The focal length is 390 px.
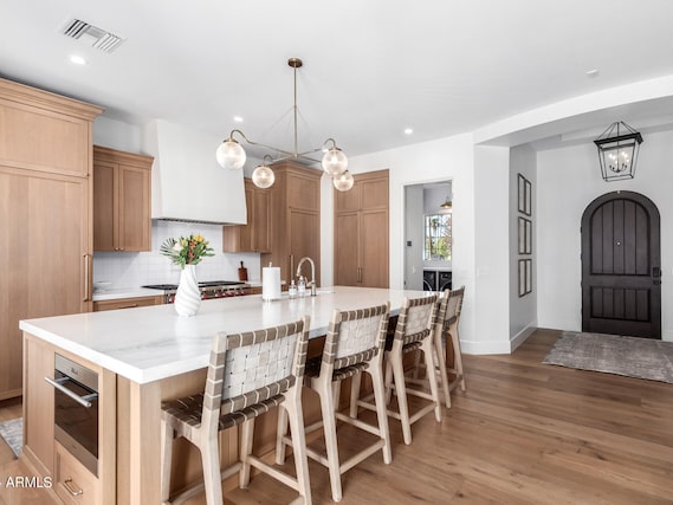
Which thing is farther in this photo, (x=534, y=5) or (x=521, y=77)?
(x=521, y=77)

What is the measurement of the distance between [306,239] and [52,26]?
3.94 meters

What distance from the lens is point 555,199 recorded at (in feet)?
20.2

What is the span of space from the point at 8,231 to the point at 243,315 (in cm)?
229

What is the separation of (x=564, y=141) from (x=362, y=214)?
10.1 ft

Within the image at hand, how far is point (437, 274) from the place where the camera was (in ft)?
27.1

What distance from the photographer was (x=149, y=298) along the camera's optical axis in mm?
4210

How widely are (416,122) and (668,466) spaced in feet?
12.3

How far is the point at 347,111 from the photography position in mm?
4197

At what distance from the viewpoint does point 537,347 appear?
5.08 metres

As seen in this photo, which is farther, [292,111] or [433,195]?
[433,195]

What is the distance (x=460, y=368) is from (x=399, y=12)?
113 inches

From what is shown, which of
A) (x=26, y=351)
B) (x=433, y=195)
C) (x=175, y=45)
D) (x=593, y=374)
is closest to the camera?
(x=26, y=351)

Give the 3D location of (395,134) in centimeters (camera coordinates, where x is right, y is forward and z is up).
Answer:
(76, 497, 152)

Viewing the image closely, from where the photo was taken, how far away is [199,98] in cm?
386

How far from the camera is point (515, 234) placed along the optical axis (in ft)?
17.1

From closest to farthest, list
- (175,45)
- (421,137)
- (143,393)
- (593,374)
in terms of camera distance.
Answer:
(143,393) < (175,45) < (593,374) < (421,137)

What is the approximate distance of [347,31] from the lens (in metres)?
2.68

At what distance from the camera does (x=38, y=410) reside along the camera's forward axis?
2.03 meters

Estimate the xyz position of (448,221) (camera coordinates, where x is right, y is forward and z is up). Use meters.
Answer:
(2.60, 8.89, 0.71)

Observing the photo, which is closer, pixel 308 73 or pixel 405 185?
pixel 308 73

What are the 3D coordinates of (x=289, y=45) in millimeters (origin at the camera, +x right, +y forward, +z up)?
(-343, 2863, 1518)

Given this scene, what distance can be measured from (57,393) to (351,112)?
3.55 meters
